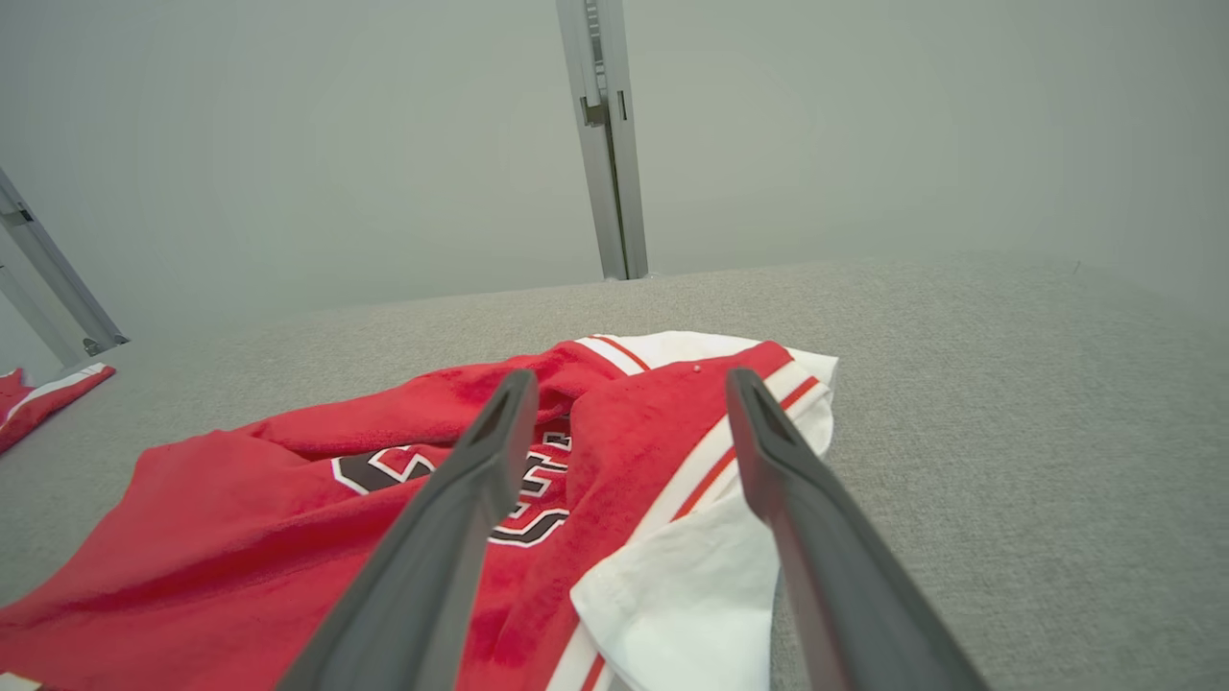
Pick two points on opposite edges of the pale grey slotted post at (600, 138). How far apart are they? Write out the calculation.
Physical size ≈ 7.4 cm
Edge pixels: (581, 141), (634, 135)
Apparent size = √((634 - 581)² + (141 - 135)²) = 53 px
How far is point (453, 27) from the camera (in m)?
0.591
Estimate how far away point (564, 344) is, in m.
0.257
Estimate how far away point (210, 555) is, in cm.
19.4
